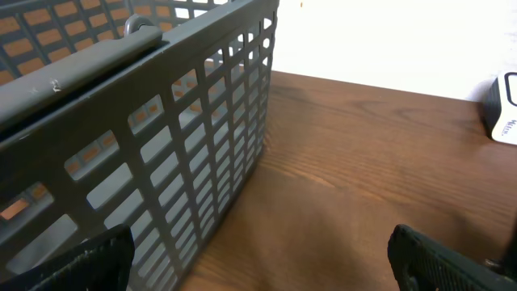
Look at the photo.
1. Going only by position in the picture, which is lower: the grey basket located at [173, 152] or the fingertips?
The fingertips
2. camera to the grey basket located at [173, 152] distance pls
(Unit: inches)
Roughly 7.0 inches
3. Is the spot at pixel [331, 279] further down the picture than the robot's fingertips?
Yes
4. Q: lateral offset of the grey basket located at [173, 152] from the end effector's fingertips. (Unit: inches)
Left by 2.3 inches
